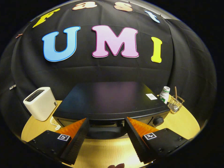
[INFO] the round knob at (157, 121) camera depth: 16.1 centimeters.
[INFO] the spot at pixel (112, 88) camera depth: 27.4 centimeters.
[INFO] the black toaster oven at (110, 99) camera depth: 21.3 centimeters.
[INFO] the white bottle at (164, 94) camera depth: 30.7 centimeters.
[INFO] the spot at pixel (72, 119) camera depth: 13.4 centimeters.
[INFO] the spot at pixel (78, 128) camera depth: 9.0 centimeters.
